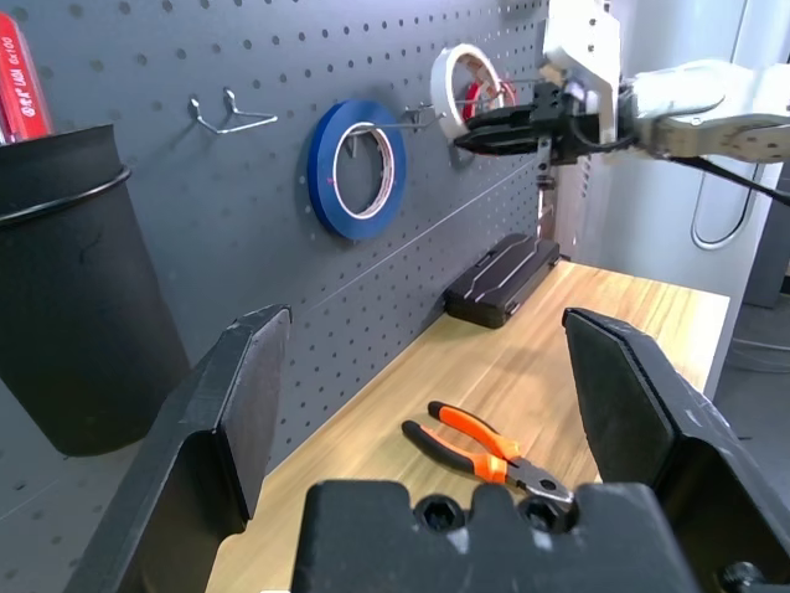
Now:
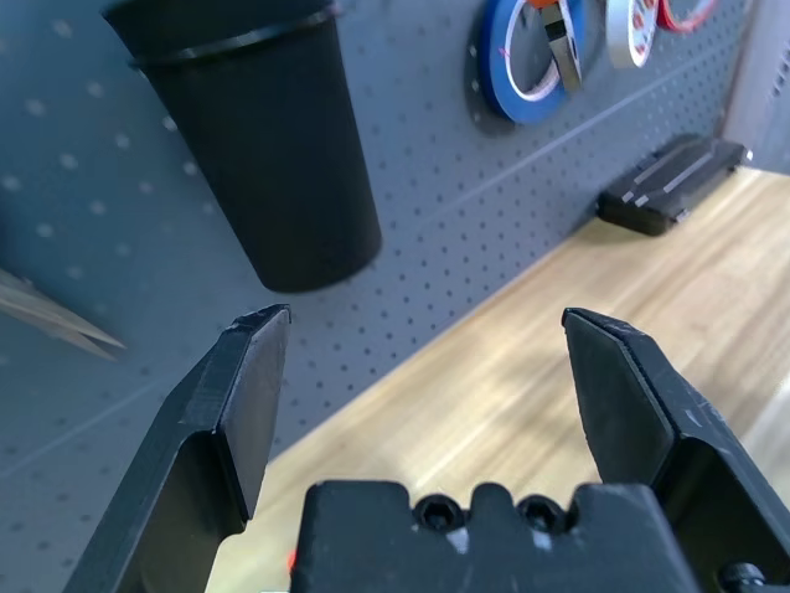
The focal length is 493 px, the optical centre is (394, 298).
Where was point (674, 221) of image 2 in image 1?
[508, 314]
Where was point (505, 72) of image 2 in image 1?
[335, 197]
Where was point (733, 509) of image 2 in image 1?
on the gripper
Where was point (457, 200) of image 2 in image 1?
[301, 314]
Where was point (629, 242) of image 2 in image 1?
[473, 336]
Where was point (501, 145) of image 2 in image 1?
[341, 259]
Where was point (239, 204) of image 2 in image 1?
[23, 364]
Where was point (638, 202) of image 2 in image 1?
[477, 299]
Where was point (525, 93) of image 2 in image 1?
[357, 213]
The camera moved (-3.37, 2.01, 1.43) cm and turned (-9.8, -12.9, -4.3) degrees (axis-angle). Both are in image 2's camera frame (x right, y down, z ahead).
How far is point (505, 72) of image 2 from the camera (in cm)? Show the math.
In image 1: (335, 197)
Lens distortion: small
With the camera's turn undone = (335, 197) rotated by (9.8, 12.9, 4.3) degrees = (458, 105)
Parallax in x = 458 - 505 = -47 px
Pixels from centre = 458 - 394 = 64 px
Depth = (focal length * move right - pixels from centre * move ahead) / parallax = (493 * (-3.37) - 64 * 1.43) / (-47) = (-1661.41 - 91.52) / (-47) = -1752.93 / (-47) = 37.3 cm
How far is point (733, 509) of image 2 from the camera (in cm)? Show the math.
In image 1: it moves with the camera, so can't triangulate
Estimated depth ~ 7.2 cm
